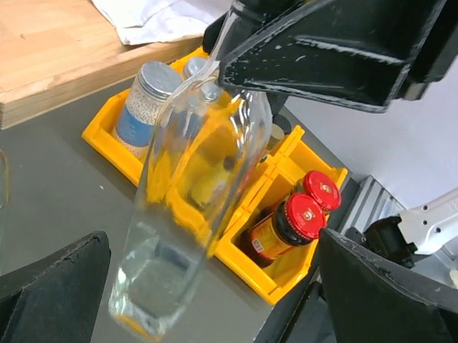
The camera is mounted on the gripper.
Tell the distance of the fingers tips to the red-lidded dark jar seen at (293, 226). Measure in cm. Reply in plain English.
From the end effector fingertips to the red-lidded dark jar seen at (293, 226) it is 32.4 cm.
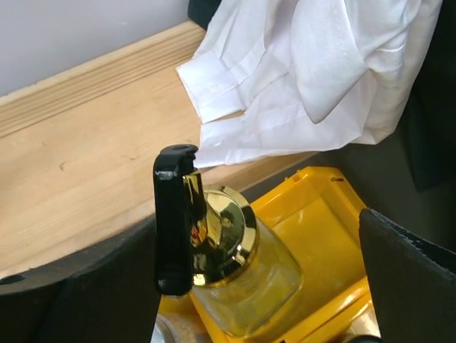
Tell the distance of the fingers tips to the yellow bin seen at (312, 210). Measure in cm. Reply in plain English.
From the end effector fingertips to the yellow bin seen at (312, 210) it is 24.3 cm.
